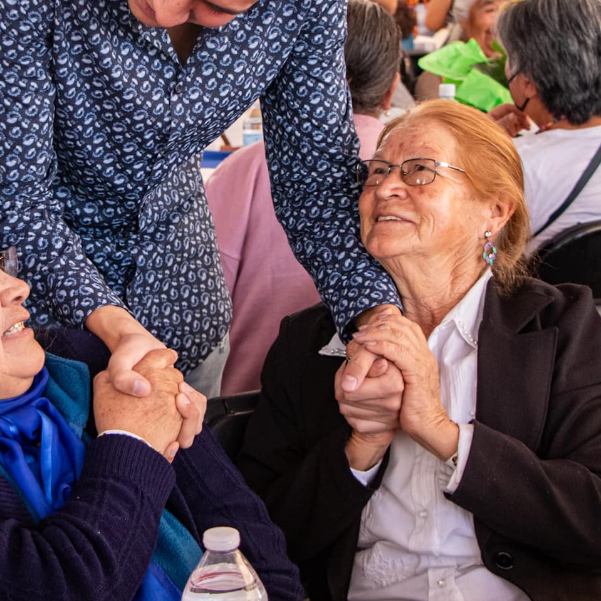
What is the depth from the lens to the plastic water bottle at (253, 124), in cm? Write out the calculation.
Edges: (251, 106), (253, 143)
Physical size across the view: about 13.2 cm
Size in pixels = sqrt((253 - 251)^2 + (143 - 106)^2) = 37 px
Focal length: about 1070 px
Depth = focal length * physical size / size in pixels = 1070 * 13.2 / 37 = 381.7 cm
